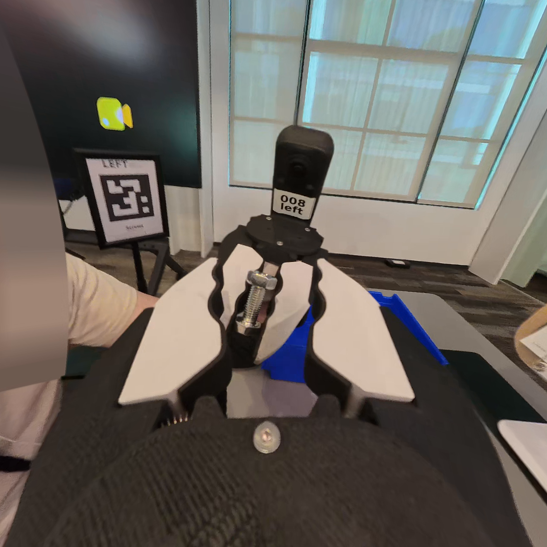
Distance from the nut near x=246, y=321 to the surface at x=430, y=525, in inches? about 4.5 inches
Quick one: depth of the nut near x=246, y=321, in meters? about 0.144 meters
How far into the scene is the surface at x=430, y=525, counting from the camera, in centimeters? about 4.0 centimeters
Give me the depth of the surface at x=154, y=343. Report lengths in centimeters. about 7.6 centimeters
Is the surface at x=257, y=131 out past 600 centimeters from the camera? no
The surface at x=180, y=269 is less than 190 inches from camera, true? yes
